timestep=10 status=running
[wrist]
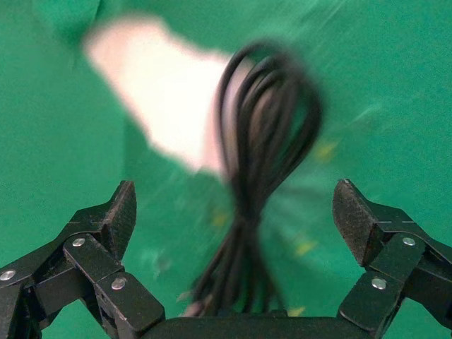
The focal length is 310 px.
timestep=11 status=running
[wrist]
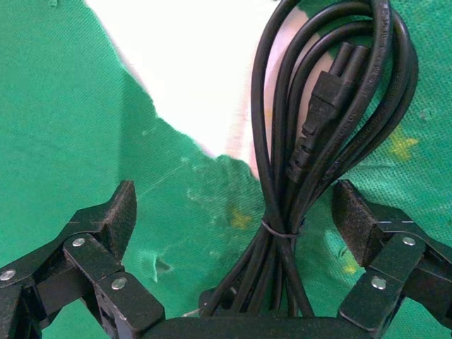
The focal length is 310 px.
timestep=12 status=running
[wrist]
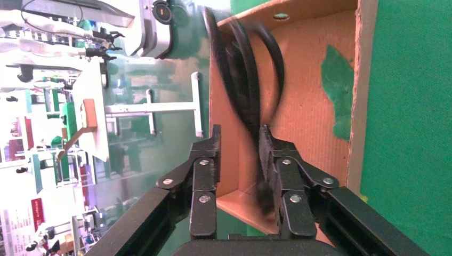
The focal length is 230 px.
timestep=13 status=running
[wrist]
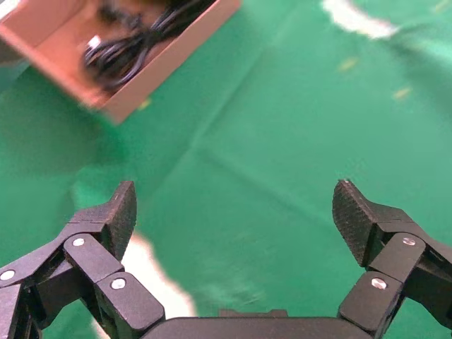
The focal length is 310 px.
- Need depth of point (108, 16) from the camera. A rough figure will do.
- about 0.40m
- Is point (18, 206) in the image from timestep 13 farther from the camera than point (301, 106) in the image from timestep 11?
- yes
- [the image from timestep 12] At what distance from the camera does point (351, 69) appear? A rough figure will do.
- about 0.24m
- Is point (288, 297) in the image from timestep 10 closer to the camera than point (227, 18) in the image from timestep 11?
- no
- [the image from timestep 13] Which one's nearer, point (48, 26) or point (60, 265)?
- point (60, 265)
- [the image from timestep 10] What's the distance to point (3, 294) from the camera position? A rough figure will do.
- about 0.08m
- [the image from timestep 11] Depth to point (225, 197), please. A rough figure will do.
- about 0.18m
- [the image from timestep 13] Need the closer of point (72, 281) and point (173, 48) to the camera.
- point (72, 281)
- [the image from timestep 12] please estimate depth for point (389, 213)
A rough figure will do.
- about 0.23m
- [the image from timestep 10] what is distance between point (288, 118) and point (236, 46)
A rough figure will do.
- about 0.06m
